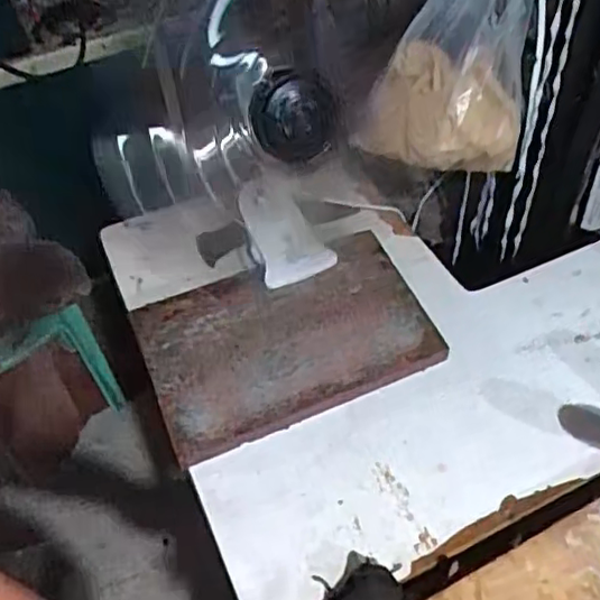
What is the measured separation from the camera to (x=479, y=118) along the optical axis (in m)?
0.734

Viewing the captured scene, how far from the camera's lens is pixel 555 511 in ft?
1.854

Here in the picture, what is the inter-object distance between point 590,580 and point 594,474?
114 millimetres

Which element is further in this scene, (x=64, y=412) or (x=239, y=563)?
(x=64, y=412)

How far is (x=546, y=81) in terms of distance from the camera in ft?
2.484

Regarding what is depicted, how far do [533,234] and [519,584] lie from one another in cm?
56.8

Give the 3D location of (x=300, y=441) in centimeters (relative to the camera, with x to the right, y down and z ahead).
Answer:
(0.0, 13.3, 64.6)

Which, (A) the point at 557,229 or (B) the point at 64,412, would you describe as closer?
(A) the point at 557,229

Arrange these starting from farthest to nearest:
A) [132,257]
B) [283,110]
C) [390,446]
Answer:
1. [132,257]
2. [390,446]
3. [283,110]

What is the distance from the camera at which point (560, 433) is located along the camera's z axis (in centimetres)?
63.2

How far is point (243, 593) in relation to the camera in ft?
1.836

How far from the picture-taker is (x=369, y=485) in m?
0.612

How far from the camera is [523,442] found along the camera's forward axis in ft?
2.063

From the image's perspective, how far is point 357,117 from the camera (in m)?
0.831

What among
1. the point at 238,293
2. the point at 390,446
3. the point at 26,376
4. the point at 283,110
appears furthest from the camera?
the point at 26,376

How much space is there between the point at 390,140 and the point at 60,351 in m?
1.000

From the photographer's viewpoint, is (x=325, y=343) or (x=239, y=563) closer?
(x=239, y=563)

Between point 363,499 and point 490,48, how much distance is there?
1.516 feet

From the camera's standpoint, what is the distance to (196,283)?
79.2 cm

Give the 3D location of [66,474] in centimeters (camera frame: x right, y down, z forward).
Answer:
(-49.3, 37.0, 147.9)

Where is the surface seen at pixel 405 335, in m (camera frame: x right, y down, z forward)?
(0.108, 0.037, 0.694)

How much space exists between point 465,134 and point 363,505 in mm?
411

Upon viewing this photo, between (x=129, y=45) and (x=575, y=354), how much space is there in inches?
43.56
